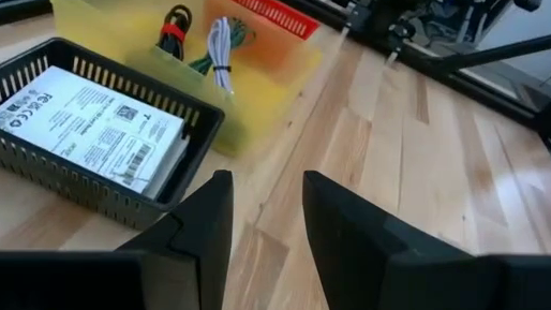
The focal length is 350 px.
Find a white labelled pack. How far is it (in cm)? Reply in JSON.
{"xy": [92, 126], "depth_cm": 24.5}
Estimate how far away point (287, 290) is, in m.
0.244
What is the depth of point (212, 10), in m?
0.455
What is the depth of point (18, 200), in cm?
22.6
